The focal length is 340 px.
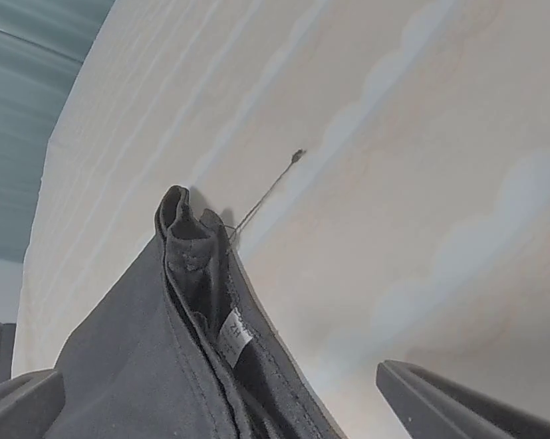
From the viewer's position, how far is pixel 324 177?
0.501ft

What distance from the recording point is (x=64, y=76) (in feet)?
4.278

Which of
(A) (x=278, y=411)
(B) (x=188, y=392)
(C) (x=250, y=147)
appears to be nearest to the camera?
(A) (x=278, y=411)

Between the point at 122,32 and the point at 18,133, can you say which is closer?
the point at 122,32

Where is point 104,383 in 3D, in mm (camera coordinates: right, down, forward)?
(-125, 127, 227)

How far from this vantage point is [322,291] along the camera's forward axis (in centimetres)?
13.9

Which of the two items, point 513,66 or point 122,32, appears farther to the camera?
point 122,32

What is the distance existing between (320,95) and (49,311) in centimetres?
53.5

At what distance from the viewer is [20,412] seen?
0.198 feet

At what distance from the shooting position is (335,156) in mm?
151

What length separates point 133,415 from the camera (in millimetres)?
184

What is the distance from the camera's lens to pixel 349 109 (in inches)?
5.95

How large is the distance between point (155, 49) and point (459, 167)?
0.398 meters

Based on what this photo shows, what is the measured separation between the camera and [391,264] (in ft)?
0.399

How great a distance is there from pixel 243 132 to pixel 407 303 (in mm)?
137

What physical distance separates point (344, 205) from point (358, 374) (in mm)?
65

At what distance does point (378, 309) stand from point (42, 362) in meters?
0.544

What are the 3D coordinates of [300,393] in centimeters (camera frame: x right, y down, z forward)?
(1.1, 6.7, 12.7)

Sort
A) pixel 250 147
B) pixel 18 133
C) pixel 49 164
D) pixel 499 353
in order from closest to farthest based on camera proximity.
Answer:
pixel 499 353 → pixel 250 147 → pixel 49 164 → pixel 18 133

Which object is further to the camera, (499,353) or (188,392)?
(188,392)

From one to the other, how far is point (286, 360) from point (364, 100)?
0.373 feet

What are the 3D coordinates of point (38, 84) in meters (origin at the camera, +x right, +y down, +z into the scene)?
(-1.067, -0.626, 1.278)

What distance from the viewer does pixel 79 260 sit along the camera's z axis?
1.321 ft
